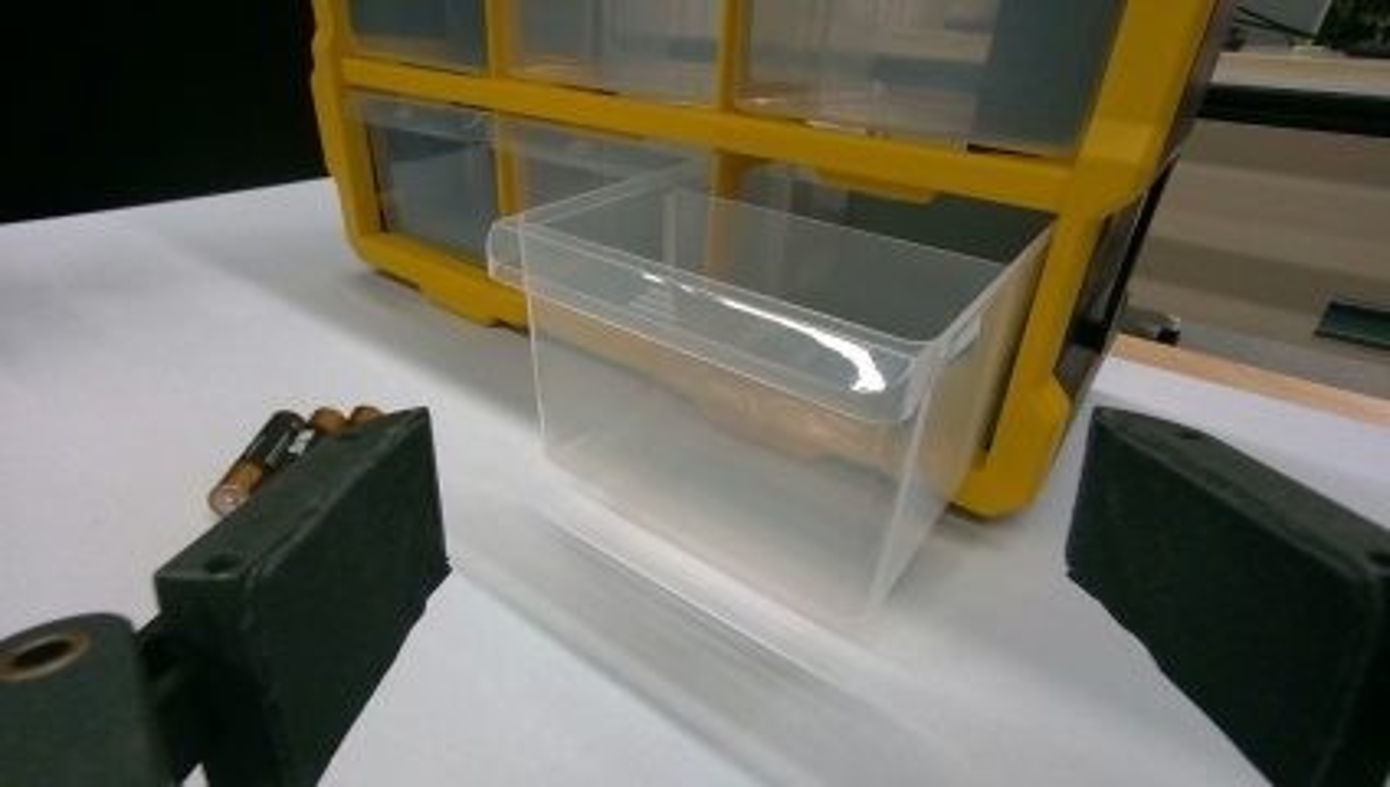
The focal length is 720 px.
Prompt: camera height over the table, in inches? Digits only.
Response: 5.9

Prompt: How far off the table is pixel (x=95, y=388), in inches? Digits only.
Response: 0.0

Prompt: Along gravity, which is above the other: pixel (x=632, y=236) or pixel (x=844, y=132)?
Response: pixel (x=844, y=132)

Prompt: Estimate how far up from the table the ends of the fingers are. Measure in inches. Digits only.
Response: 3.6

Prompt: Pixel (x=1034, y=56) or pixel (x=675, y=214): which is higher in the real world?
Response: pixel (x=1034, y=56)

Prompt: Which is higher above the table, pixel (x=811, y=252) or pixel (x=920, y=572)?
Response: pixel (x=811, y=252)

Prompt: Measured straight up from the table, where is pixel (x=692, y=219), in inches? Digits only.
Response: 3.5

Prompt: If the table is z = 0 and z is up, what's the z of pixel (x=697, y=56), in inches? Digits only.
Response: 5.3

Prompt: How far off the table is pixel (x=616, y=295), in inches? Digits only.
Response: 3.6

